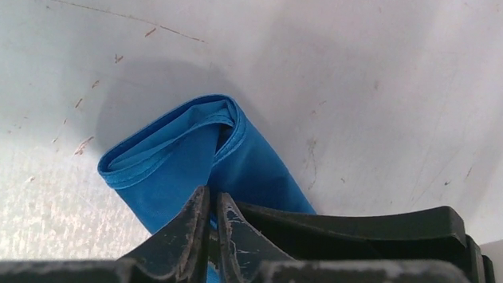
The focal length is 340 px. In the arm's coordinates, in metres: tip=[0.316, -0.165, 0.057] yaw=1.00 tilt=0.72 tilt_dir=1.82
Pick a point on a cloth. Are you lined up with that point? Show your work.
Cloth: at (202, 147)
Where the gripper would land if lowered straight down: (175, 171)
Error right in the image: about 0.014 m
Error up in the image: about 0.011 m
Image right, in the arm's axes = (cos(yaw), sin(yaw)) = (cos(1.00), sin(1.00)) = (0.540, 0.841)
Image up, in the arm's axes = (-sin(yaw), cos(yaw)) = (-0.841, 0.540)
Move = error right * image right + error up * image up = 0.014 * (0.540, 0.841) + 0.011 * (-0.841, 0.540) = (-0.002, 0.018) m
Goal = tip + move = (0.316, -0.165) + (-0.002, 0.018) = (0.314, -0.147) m
Distance to move = sqrt((-0.002)^2 + 0.018^2) = 0.018 m
Lined up (within 0.02 m)? 0.018 < 0.02, so yes
